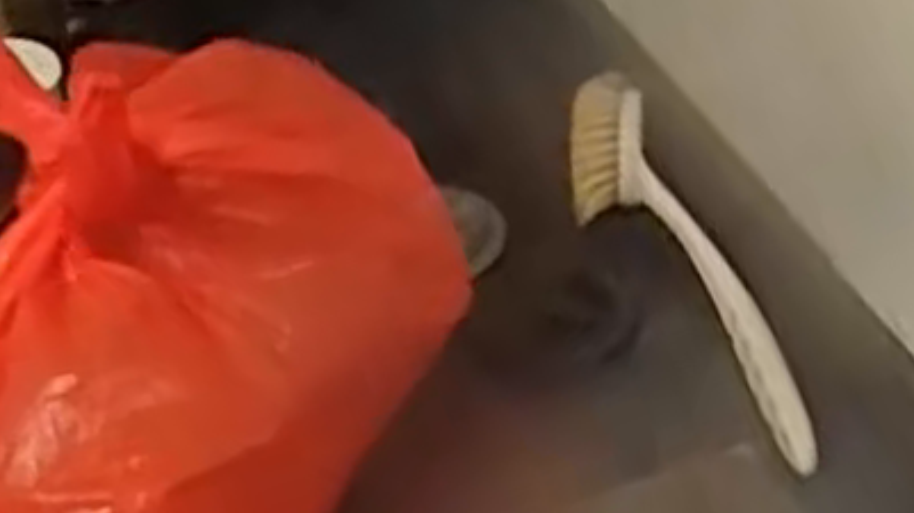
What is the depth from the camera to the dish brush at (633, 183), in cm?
88.5
